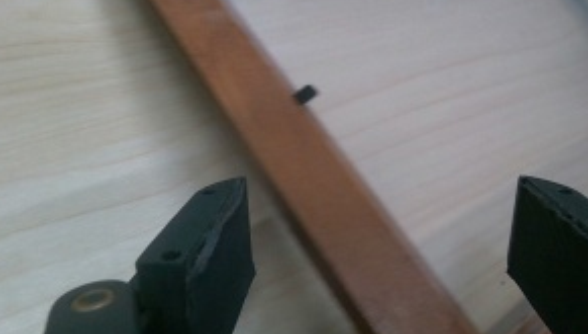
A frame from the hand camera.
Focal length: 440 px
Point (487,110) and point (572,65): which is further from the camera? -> point (572,65)
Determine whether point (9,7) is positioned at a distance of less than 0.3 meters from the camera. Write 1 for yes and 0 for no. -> 1
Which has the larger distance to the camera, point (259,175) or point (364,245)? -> point (259,175)
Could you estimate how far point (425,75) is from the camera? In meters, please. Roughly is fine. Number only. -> 0.18
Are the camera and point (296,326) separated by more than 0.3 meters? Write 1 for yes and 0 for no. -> 0
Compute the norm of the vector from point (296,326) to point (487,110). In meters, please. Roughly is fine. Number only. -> 0.13
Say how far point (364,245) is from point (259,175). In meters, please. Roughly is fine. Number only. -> 0.05
